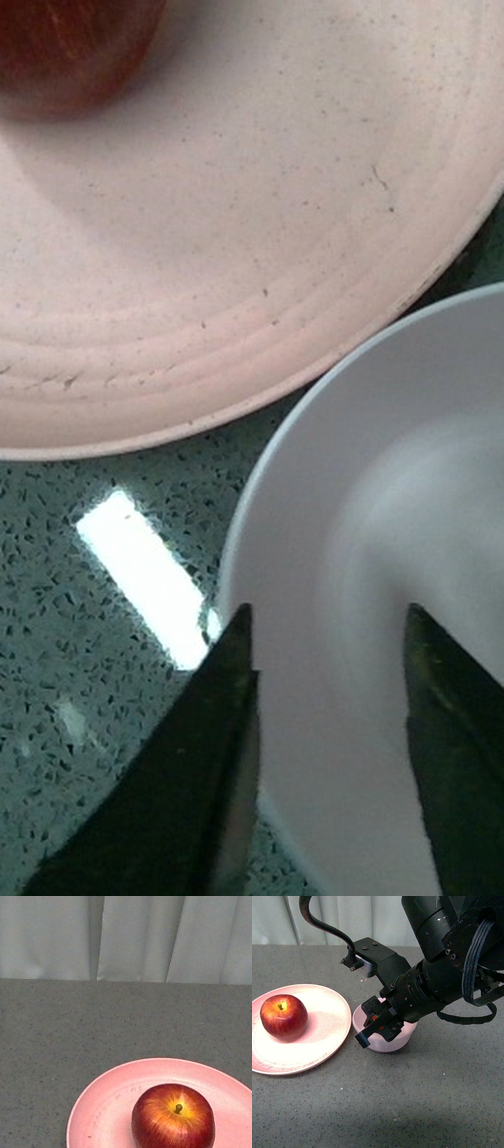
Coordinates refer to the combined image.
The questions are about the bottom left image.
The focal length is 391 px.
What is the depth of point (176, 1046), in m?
0.560
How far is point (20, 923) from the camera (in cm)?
64.2
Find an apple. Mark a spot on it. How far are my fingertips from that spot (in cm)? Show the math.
Where the fingertips would meet: at (152, 1079), depth ~ 10.2 cm
Apple: at (173, 1127), depth ~ 35.2 cm
Forward = object depth - fingertip depth = 35.2 - 10.2 = 25.0 cm
Right of the fingertips ~ 4.4 cm
Down from the fingertips ~ 8.8 cm
Straight-line distance = sqrt(forward**2 + right**2 + down**2) = sqrt(25.0**2 + 4.4**2 + 8.8**2) = 26.9 cm
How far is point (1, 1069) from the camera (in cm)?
49.9
